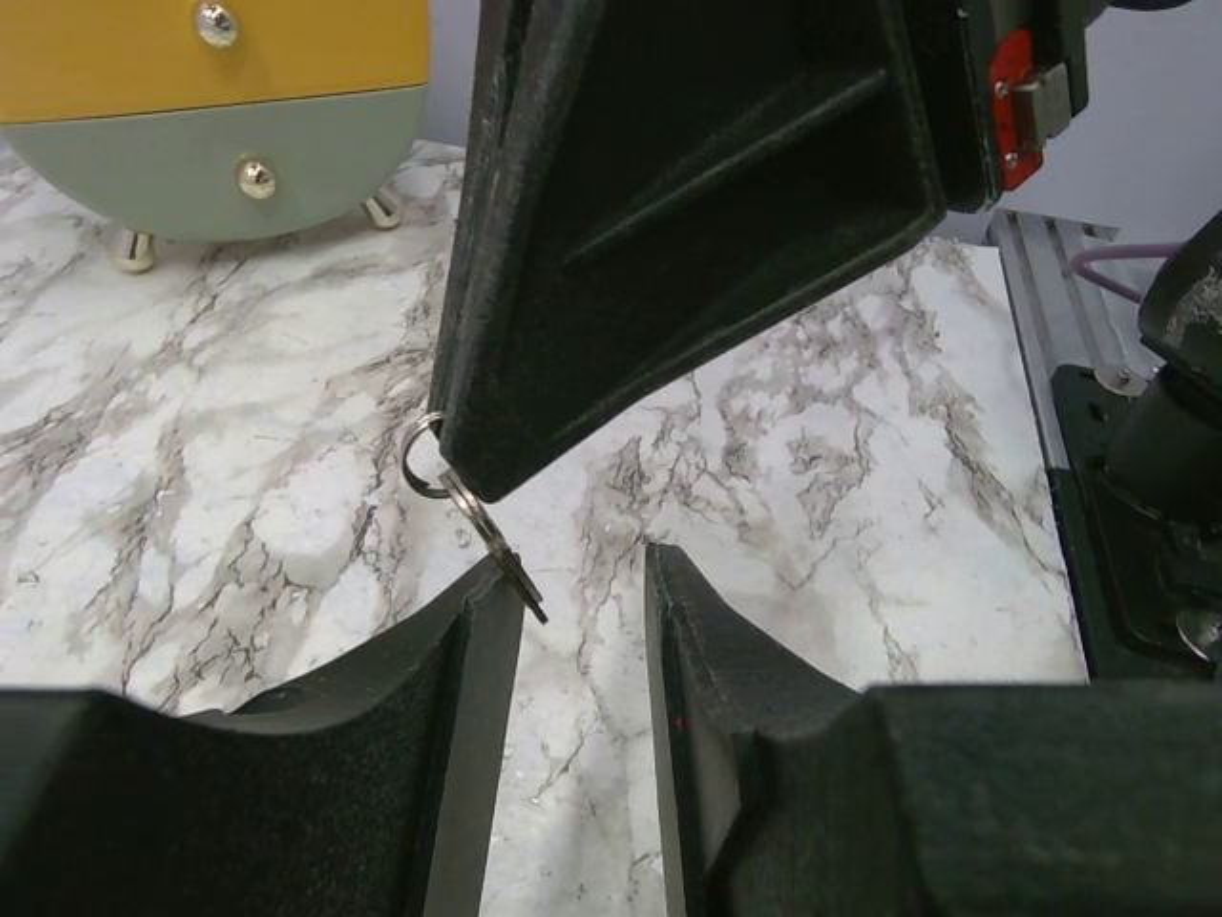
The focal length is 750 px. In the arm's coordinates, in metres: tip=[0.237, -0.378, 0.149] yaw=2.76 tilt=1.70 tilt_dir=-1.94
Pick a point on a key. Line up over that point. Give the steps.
Key: pixel (501, 558)
Going straight down, the gripper lands at: (581, 561)
Offset right in the picture ≈ -0.014 m
Offset up in the picture ≈ -0.010 m
Picture right, in the arm's axes = (cos(yaw), sin(yaw)) = (cos(2.76), sin(2.76)) = (-0.928, 0.372)
Picture up, in the arm's axes = (-sin(yaw), cos(yaw)) = (-0.372, -0.928)
Move = offset right · picture right + offset up · picture up = -0.014 · (-0.928, 0.372) + (-0.010) · (-0.372, -0.928) = (0.017, 0.004) m
Goal = tip + move = (0.237, -0.378) + (0.017, 0.004) = (0.254, -0.374) m
Length of the move = √(0.017² + 0.004²) = 0.017 m
Lined up before the move (within 0.02 m)? 0.017 < 0.02, so yes
